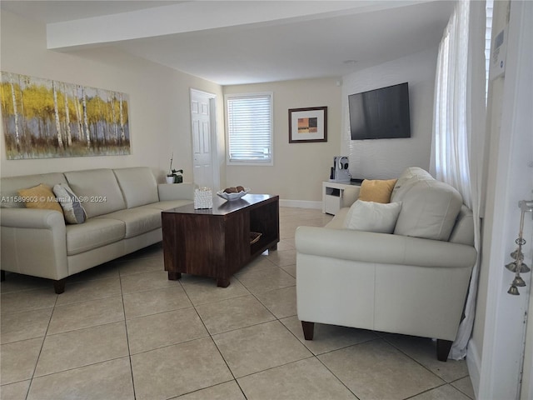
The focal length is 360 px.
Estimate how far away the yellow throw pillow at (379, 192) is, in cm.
335.2
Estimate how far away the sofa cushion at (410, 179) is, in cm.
285.4
